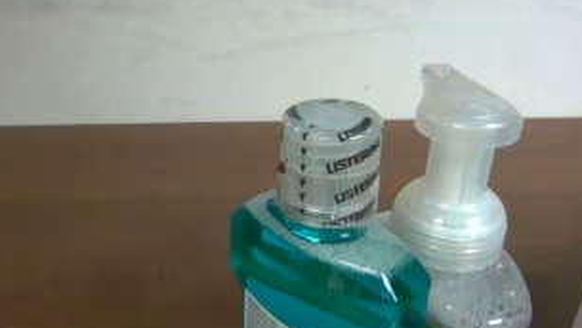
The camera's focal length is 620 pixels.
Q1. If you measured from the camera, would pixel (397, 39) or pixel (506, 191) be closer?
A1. pixel (506, 191)

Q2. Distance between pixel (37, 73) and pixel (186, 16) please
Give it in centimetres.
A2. ~16.0 centimeters

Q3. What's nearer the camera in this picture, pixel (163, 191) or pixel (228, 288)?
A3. pixel (228, 288)

